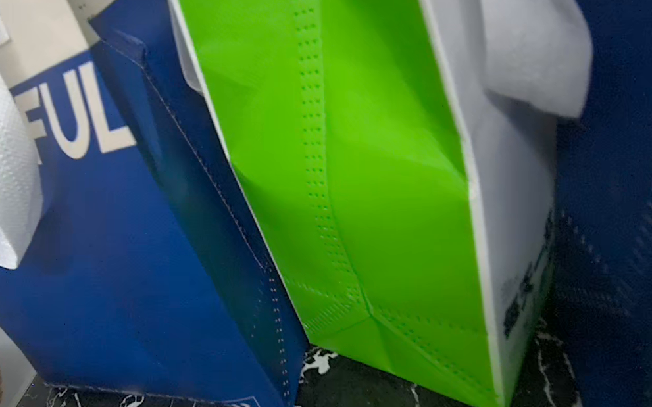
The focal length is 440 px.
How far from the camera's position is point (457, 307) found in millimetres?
160

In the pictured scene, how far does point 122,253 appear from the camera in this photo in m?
0.169

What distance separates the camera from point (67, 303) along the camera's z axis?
0.195 metres

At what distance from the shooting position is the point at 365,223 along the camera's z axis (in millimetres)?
157

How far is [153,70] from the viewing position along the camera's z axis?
15.3cm

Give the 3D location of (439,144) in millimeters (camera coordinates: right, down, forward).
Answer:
(29, -14, 131)

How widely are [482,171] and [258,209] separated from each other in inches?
3.45

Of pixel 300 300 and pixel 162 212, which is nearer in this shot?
pixel 162 212

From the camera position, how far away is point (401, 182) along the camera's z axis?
0.463 ft

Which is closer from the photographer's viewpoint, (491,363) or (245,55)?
(245,55)

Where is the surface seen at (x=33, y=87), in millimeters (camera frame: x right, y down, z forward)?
(-102, -38, 140)

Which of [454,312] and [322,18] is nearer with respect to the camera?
[322,18]

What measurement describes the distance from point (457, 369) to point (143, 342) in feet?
0.461

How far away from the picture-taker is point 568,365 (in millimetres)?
206

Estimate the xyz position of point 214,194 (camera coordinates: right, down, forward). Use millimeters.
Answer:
(-47, -3, 177)

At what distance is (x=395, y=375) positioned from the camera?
21.1cm

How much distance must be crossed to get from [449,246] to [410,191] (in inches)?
0.82

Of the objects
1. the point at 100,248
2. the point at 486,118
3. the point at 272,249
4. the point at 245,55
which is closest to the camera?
the point at 486,118

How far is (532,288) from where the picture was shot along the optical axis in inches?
7.29

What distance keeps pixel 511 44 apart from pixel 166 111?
0.108m

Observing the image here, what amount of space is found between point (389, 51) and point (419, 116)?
18 millimetres

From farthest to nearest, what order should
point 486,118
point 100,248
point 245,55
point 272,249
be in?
point 272,249 → point 100,248 → point 245,55 → point 486,118

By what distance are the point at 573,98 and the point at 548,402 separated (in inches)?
4.72
